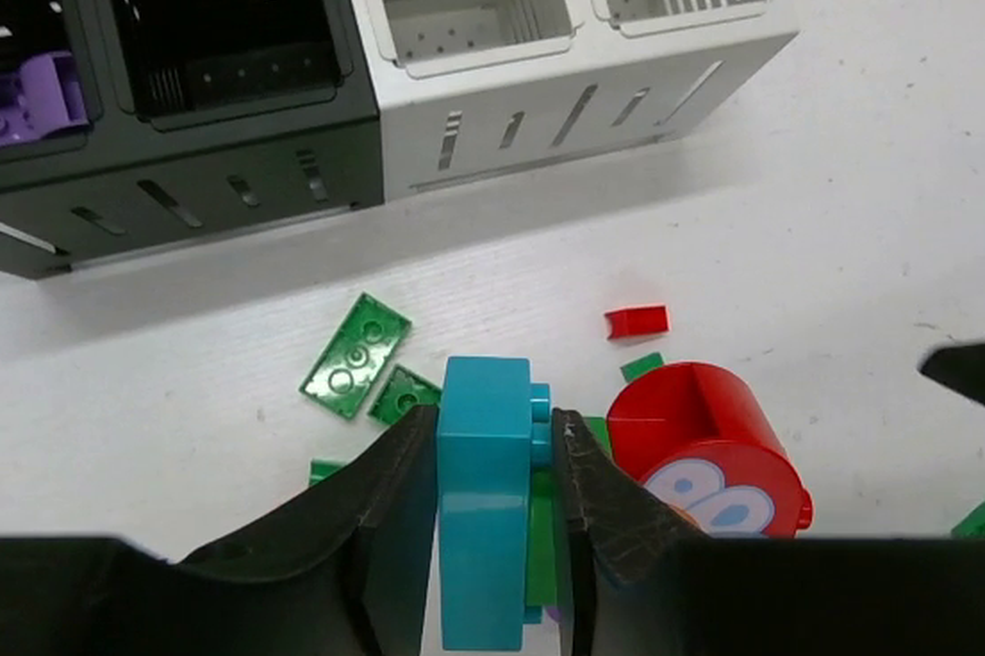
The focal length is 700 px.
Prompt: Depth reading at the green brick at (345, 373)? No need to be exact.
Response: The picture puts the green brick at (345, 373) at a depth of 382 mm.

Prompt: What would you say the width of the green brick at (345, 373) is? No need to be exact.
Response: To grasp the green brick at (345, 373), the gripper must open about 30 mm.

Prompt: real length of the green brick at (345, 373)? No need to be exact.
Response: The span of the green brick at (345, 373) along its longest direction is 63 mm.

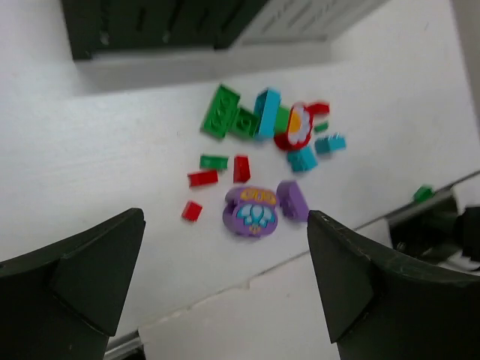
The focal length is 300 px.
Prompt: Depth reading at the green brick at (220, 114)? No need to be exact.
Response: The picture puts the green brick at (220, 114) at a depth of 374 mm.

Prompt: What would you say the width of the purple lego at (294, 205) is? No need to be exact.
Response: To grasp the purple lego at (294, 205), the gripper must open about 35 mm.

Prompt: real length of the purple lego at (294, 205)? No need to be exact.
Response: The span of the purple lego at (294, 205) along its longest direction is 59 mm.

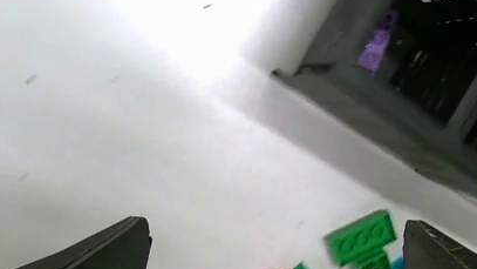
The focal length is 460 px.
Prompt: Depth reading at the green brick at (352, 242)? No need to be exact.
Response: The picture puts the green brick at (352, 242) at a depth of 432 mm.

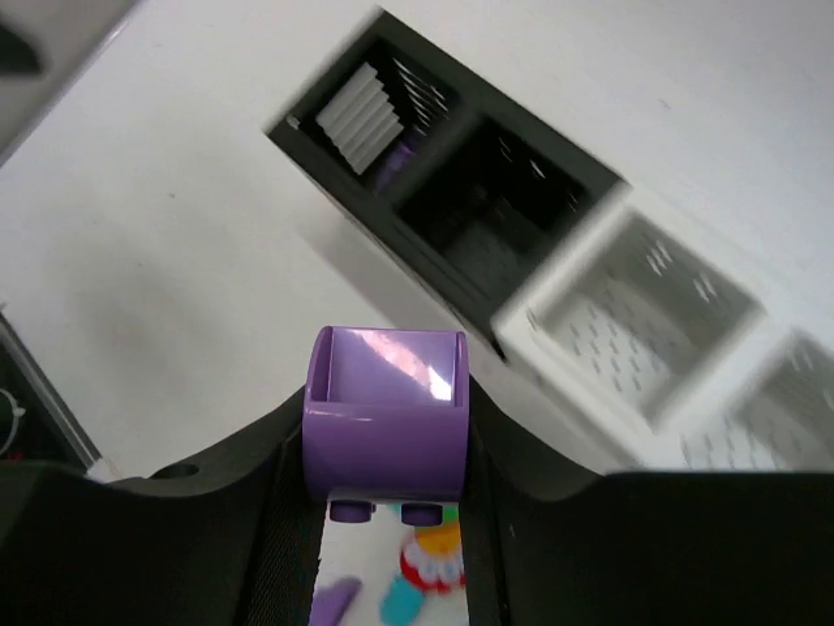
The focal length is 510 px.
Prompt: Depth reading at the purple lego at (386, 394)? No need to be exact.
Response: The picture puts the purple lego at (386, 394) at a depth of 115 mm.

